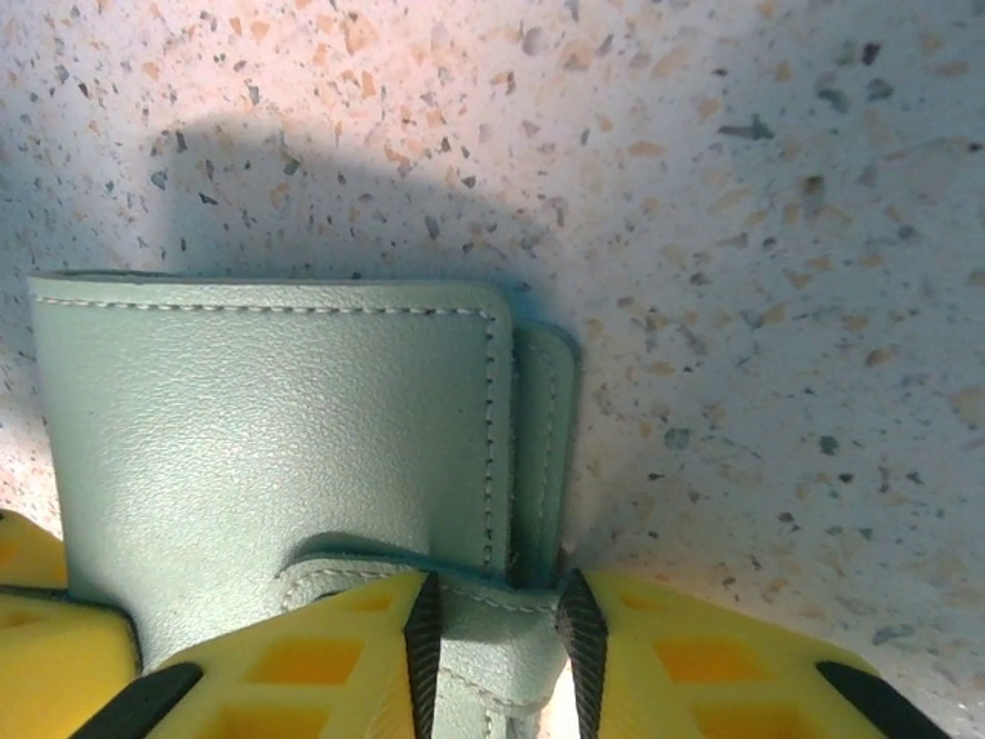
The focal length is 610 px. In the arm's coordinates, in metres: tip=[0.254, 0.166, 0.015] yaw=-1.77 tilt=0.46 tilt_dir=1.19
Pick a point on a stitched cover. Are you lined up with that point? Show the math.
Stitched cover: pixel (279, 417)
Spot straight below the gripper: (503, 599)
Offset right in the image ≈ -0.030 m
Offset up in the image ≈ 0.030 m
Image right, in the arm's axes = (cos(yaw), sin(yaw)) = (cos(-1.77), sin(-1.77)) = (-0.198, -0.980)
Image up, in the arm's axes = (-sin(yaw), cos(yaw)) = (0.980, -0.198)
Move = offset right × image right + offset up × image up = -0.030 × (-0.198, -0.980) + 0.030 × (0.980, -0.198) = (0.035, 0.023) m
Goal = tip + move = (0.254, 0.166) + (0.035, 0.023) = (0.289, 0.189) m
Distance to move = √(0.035² + 0.023²) = 0.042 m
Lined up (within 0.02 m)? 0.042 ≥ 0.02, so no
